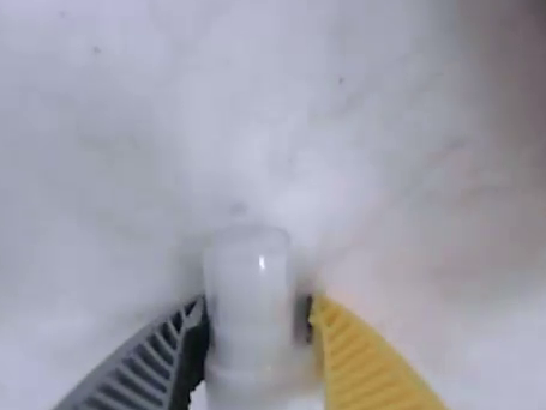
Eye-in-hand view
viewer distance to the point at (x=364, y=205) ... 12.2 cm
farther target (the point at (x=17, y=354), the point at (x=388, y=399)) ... the point at (x=17, y=354)
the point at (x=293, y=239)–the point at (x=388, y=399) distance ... 4.2 cm
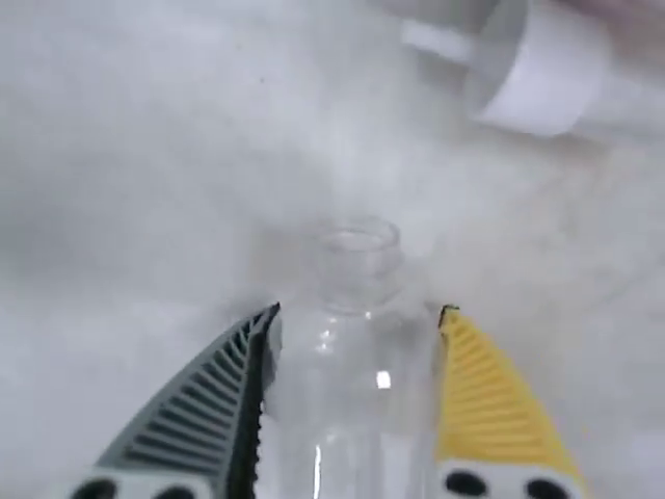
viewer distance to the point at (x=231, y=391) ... 9.7 cm
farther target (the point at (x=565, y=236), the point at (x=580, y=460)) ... the point at (x=580, y=460)
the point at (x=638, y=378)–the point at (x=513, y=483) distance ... 9.1 cm
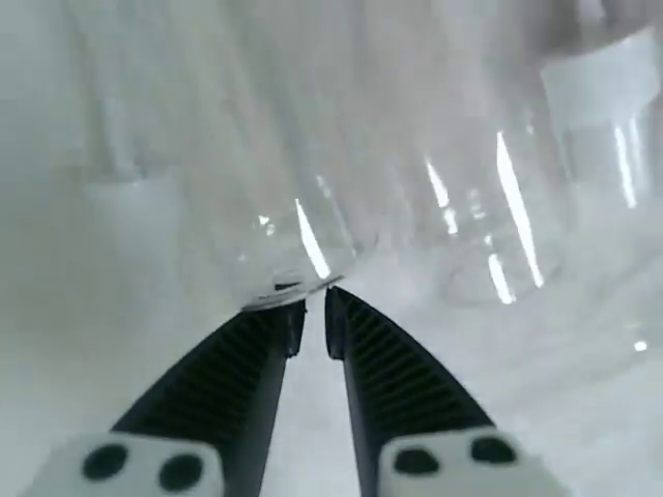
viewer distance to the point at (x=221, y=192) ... 14.4 cm
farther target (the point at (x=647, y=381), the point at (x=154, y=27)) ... the point at (x=647, y=381)
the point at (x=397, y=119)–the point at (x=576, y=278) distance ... 7.7 cm
